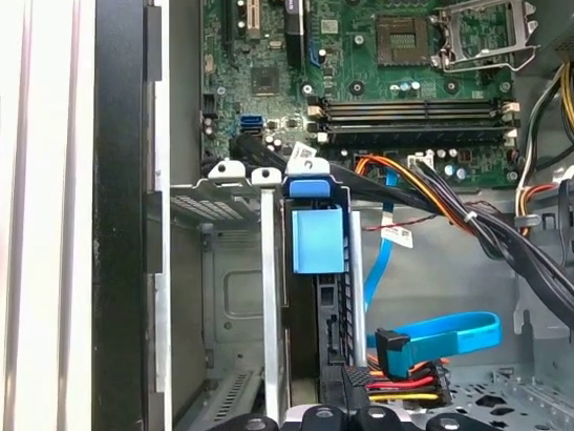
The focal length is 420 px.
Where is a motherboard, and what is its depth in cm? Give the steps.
Pixel: (334, 61)
Endpoints: (204, 78), (511, 78)
Size in pixels = 511 - 204 = 307 px
True size: about 24.3 cm
Depth = focal length * true size / size in pixels = 420 * 24.3 / 307 = 33.2 cm
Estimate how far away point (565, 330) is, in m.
0.272
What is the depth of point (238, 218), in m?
0.301
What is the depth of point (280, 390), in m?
0.174
